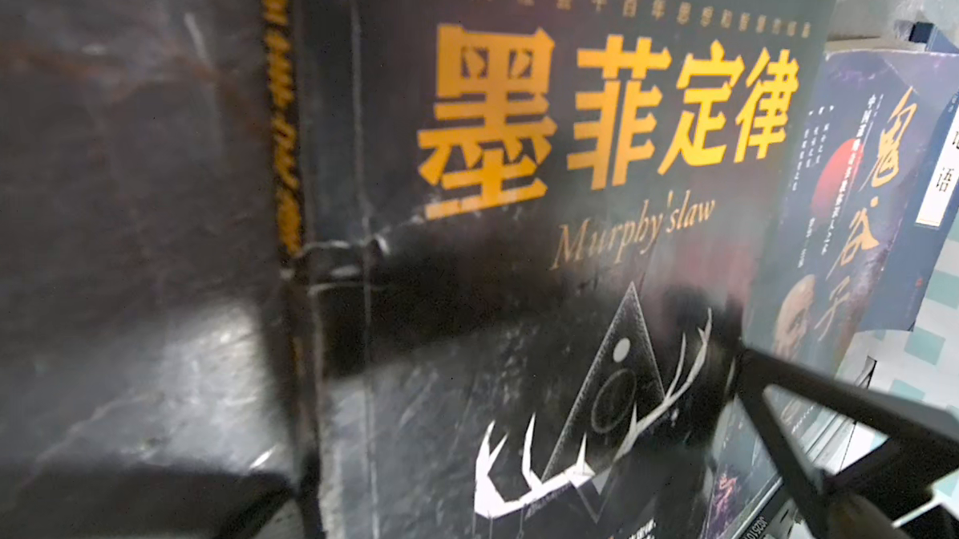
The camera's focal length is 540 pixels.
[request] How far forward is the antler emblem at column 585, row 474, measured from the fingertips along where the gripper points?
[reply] Still 0.039 m.
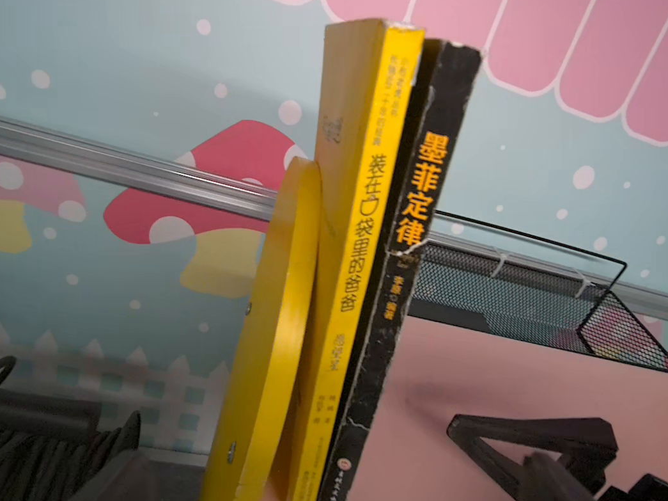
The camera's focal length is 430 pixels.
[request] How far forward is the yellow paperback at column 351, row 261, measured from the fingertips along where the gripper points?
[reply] Still 0.076 m.
